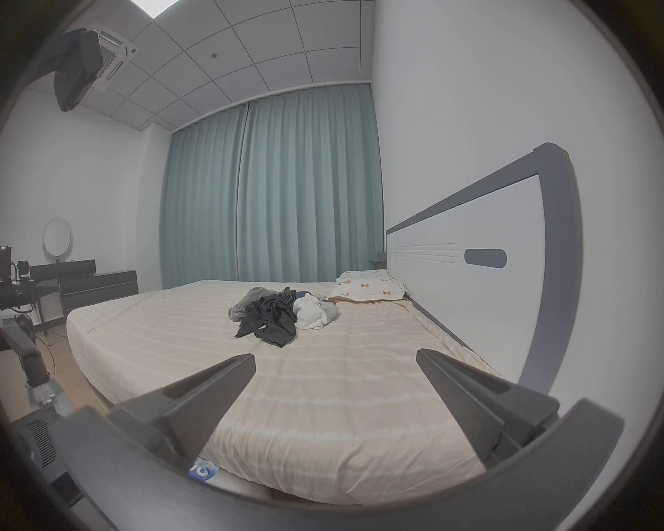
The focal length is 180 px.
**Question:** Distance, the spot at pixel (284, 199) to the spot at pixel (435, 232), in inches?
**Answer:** approx. 66.8 inches

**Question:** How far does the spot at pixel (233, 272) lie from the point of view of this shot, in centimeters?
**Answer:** approx. 203.0 centimeters

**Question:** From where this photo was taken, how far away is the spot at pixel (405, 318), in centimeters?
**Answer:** approx. 69.4 centimeters

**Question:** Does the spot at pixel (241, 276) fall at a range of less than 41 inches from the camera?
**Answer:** no

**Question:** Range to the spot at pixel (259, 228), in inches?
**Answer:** approx. 76.9 inches

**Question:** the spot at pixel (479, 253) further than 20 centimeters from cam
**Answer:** yes

